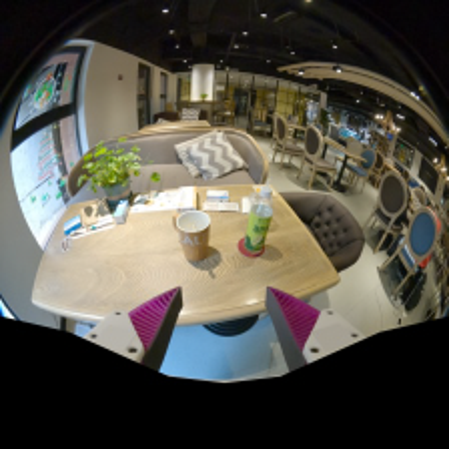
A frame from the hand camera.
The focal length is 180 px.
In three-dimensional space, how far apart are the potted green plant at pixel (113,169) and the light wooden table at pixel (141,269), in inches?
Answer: Straight line: 16.3 inches.
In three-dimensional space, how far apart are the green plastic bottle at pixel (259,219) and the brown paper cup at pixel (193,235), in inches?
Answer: Straight line: 6.9 inches.
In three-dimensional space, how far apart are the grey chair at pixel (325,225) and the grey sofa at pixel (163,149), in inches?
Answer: Straight line: 59.5 inches.
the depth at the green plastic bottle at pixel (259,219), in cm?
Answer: Looks like 45.1 centimetres.
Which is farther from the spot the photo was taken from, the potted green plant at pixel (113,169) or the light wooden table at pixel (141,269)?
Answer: The potted green plant is the more distant one.
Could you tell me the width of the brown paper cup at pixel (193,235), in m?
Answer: It measures about 0.072 metres.
